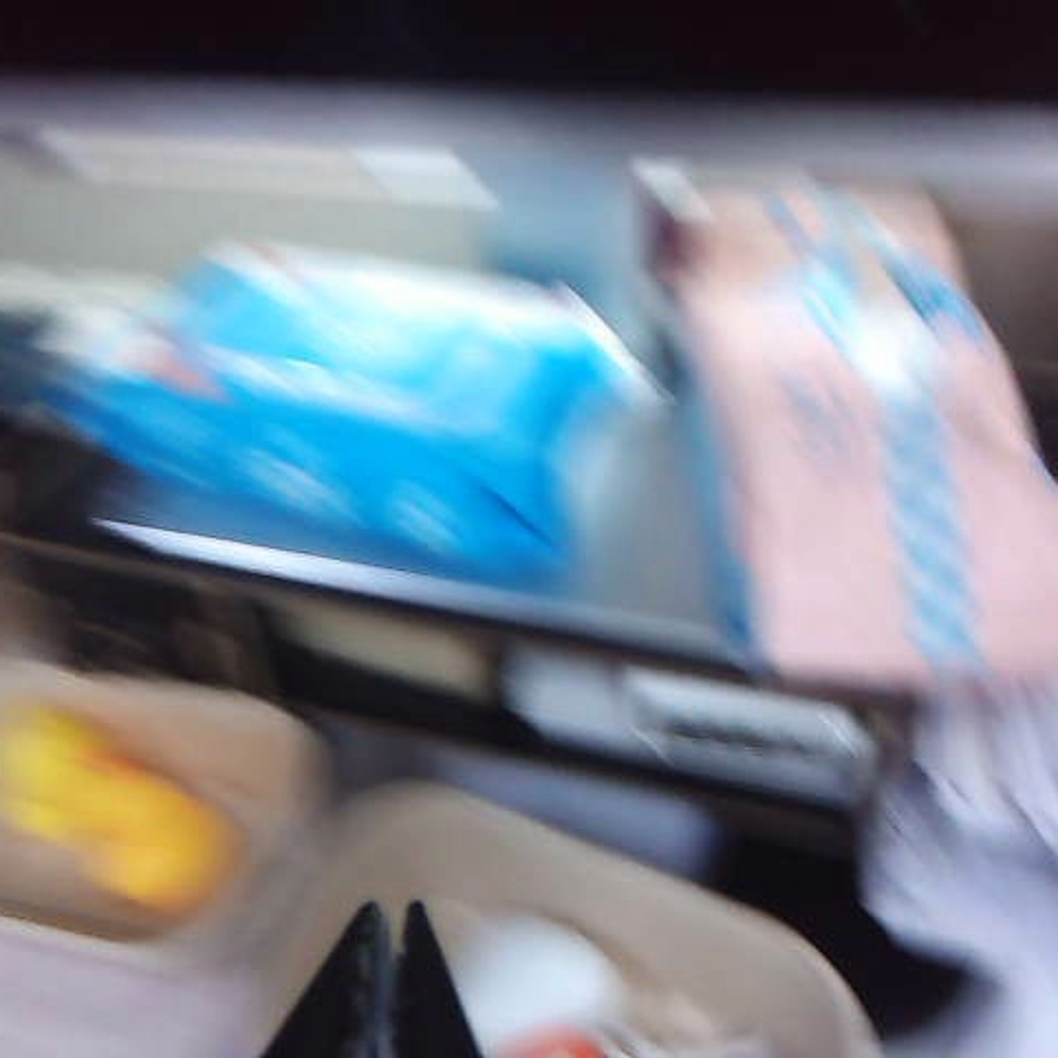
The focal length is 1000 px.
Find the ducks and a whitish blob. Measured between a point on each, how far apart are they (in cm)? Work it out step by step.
Ducks: pixel (106, 816), depth ≈ 38.7 cm
Whitish blob: pixel (523, 970), depth ≈ 37.2 cm
Difference across the image ≈ 16.8 cm
Depth difference = 38.7 - 37.2 = 1.5 cm
Straight-line distance = √(difference across the image² + depth difference²) = √(16.8² + 1.5²) = 16.9 cm
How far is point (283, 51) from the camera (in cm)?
31.2
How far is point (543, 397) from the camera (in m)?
0.374
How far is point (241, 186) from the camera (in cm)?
54.4
